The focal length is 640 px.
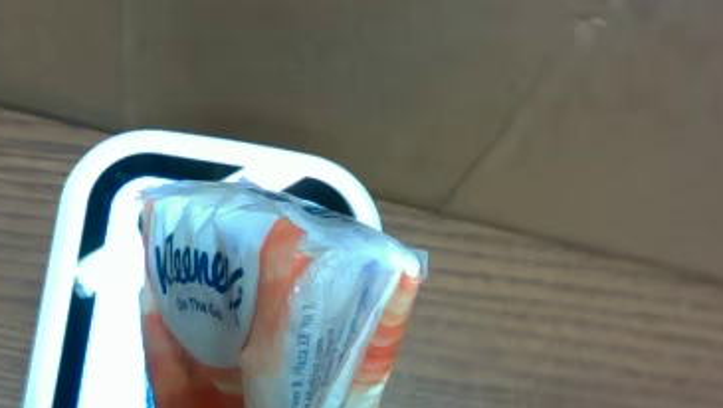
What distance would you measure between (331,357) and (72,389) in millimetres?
95

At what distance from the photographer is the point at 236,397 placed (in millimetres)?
92

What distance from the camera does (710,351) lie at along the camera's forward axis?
299mm

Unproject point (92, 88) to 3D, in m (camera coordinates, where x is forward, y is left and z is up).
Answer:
(0.258, 0.113, 0.048)

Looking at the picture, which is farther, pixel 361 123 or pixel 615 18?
pixel 361 123

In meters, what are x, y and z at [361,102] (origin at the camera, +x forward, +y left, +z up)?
(0.248, 0.001, 0.039)

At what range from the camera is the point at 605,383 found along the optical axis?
27.6 centimetres

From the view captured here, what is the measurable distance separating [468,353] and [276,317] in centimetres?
19.2

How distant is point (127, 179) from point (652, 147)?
0.628 feet

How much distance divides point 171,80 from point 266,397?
0.19 m

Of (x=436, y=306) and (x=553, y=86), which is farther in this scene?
(x=436, y=306)

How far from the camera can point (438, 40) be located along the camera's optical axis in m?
0.22

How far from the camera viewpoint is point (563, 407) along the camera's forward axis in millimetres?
265

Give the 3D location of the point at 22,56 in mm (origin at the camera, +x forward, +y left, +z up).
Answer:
(246, 137, 60)

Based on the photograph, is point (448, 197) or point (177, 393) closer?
point (177, 393)

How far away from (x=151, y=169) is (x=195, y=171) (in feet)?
0.04

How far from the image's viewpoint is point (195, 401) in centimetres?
9.7

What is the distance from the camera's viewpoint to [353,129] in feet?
0.86

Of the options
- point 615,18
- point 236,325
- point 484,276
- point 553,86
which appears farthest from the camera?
point 484,276

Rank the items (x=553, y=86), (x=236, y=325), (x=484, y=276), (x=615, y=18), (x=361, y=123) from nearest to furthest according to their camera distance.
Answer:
1. (x=236, y=325)
2. (x=615, y=18)
3. (x=553, y=86)
4. (x=361, y=123)
5. (x=484, y=276)

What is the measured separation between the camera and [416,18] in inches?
8.36

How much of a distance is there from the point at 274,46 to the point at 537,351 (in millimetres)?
163

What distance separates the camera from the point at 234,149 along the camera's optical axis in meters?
0.17
